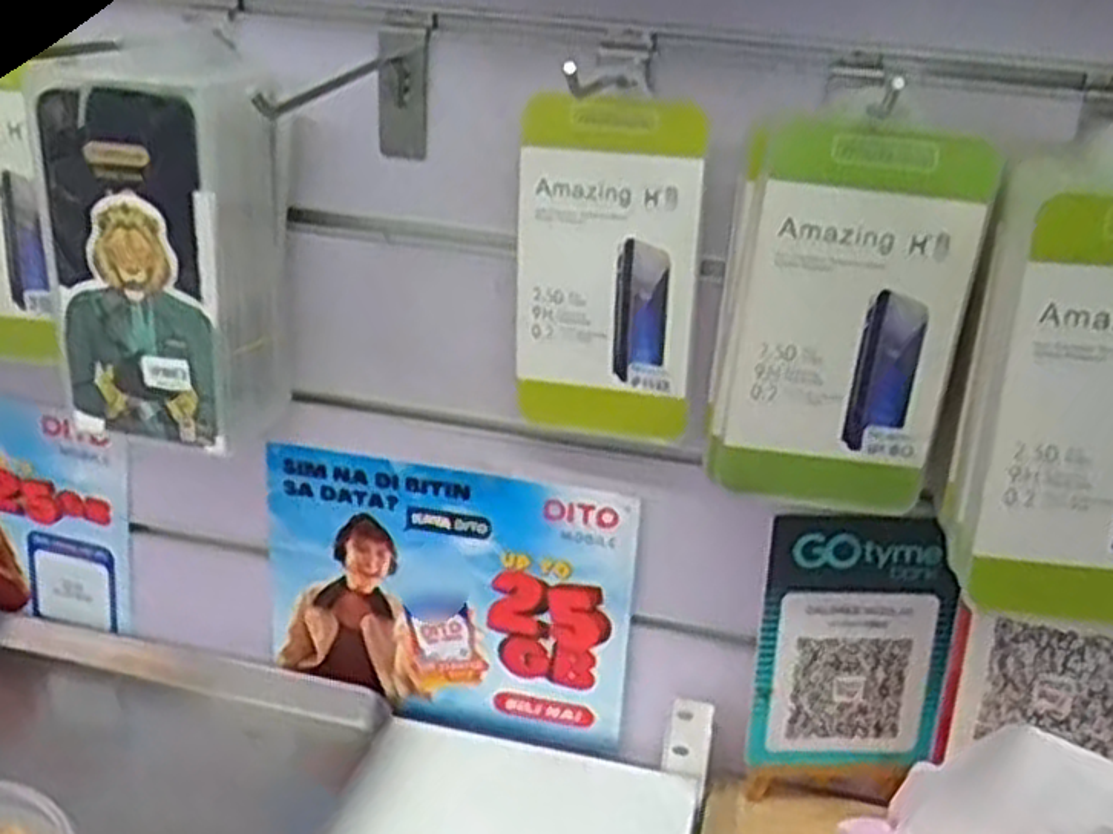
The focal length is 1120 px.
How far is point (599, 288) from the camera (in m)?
0.547
